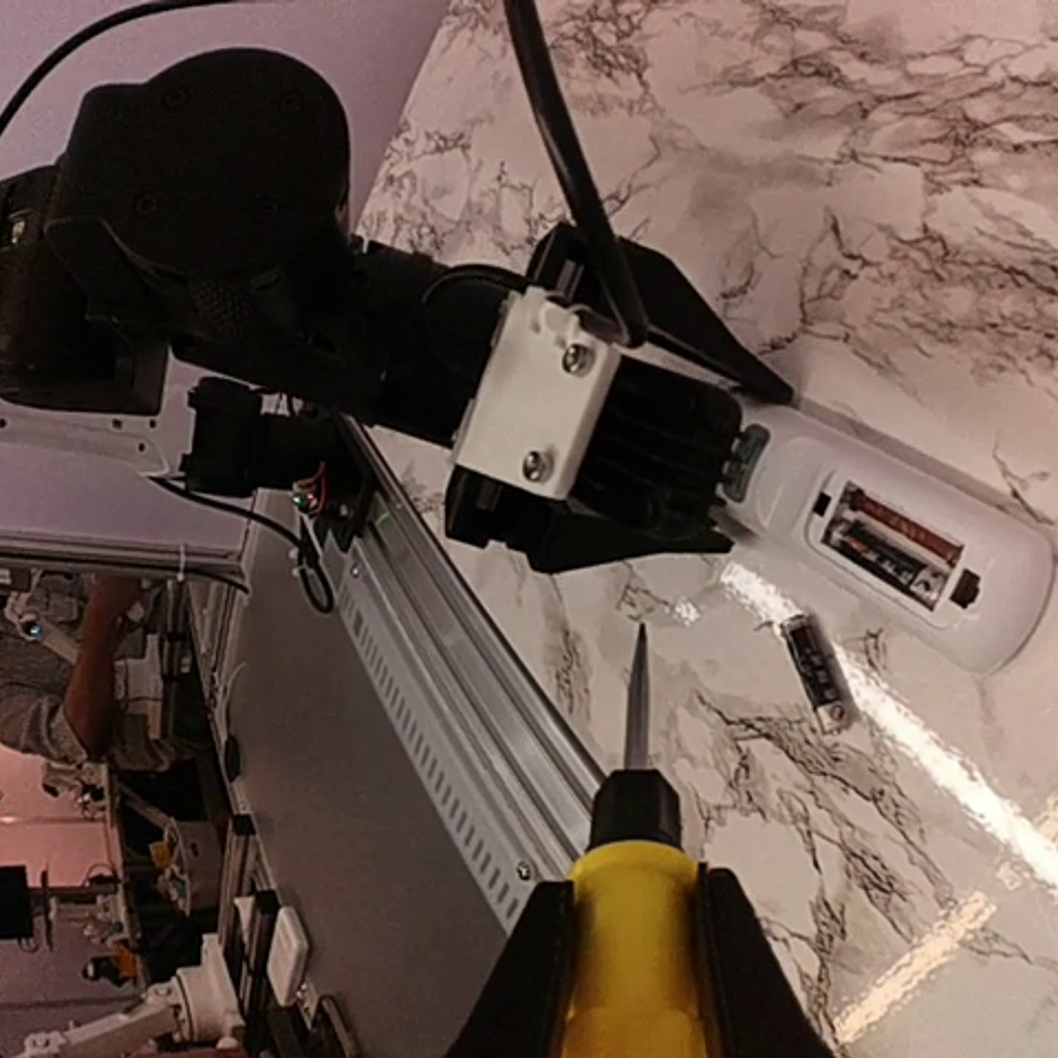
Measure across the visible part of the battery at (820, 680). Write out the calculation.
True size: about 4.2 cm
Edges: (794, 615), (840, 728)
Size in pixels = sqrt((840 - 794)^2 + (728 - 615)^2) = 122 px
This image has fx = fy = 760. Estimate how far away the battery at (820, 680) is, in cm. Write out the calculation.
Depth = focal length * true size / size in pixels = 760 * 4.2 / 122 = 26.2 cm
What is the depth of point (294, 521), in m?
0.672
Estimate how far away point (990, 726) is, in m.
0.204
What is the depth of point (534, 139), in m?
0.427
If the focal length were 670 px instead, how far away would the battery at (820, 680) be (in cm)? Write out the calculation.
Depth = focal length * true size / size in pixels = 670 * 4.2 / 122 = 23.1 cm
